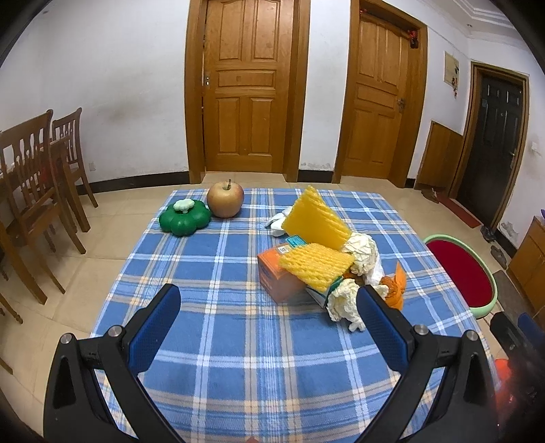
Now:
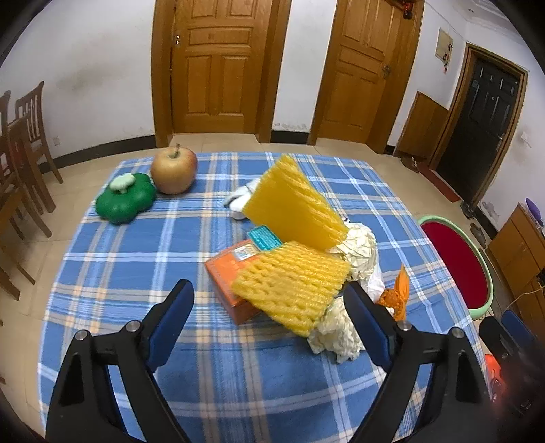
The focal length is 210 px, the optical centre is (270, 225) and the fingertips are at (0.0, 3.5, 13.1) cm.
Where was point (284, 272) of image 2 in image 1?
[310, 256]
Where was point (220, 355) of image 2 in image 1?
[263, 322]
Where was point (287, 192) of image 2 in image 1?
[311, 209]
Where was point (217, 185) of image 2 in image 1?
[258, 212]
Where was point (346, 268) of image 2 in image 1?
[352, 258]
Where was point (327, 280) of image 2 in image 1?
[338, 263]
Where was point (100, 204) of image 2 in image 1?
[164, 220]
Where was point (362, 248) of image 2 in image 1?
[363, 248]
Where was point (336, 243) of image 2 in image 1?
[344, 242]
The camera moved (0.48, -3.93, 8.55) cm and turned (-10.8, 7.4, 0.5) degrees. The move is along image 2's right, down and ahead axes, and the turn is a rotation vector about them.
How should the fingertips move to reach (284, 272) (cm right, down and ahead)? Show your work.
Match in image 1: (310, 256)
Lens distortion: small
Without the rotation = (310, 256) rotated by (10.8, -7.4, -0.5) degrees = (282, 216)
Disparity in y = 216 - 272 = -56 px
Pixels from centre = 216 - 225 = -9 px
Depth = (focal length × move down - pixels from centre × move ahead) / disparity = (210 × (-3.93) - (-9) × 8.55) / (-56) = (-825.3 - (-76.95)) / (-56) = -748.35 / (-56) = 13.4 cm
Right of the camera = (x - centre x) × depth / focal length = (284 - 270) × 13.4 / 210 = 0.9 cm
Down from the camera = (y - centre y) × depth / focal length = (272 - 225) × 13.4 / 210 = 3.0 cm
Offset = (right, down, depth) - fingertips = (0.9, 3.0, 13.4) - (0.0, 3.5, 13.1) = (0.9, -0.5, 0.3) cm
If I closed now, would that point be between the fingertips? yes
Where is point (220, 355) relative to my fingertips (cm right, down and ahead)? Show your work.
Match in image 1: (263, 322)
Lens distortion: too large to triangulate
Estimated depth ≈ 14.2 cm
Right of the camera ≈ -4.0 cm
Down from the camera ≈ 10.5 cm
Offset = (right, down, depth) - fingertips = (-4.0, 10.5, 14.2) - (0.0, 3.5, 13.1) = (-4.0, 7.0, 1.1) cm
If I closed now, would that point be between the fingertips? no
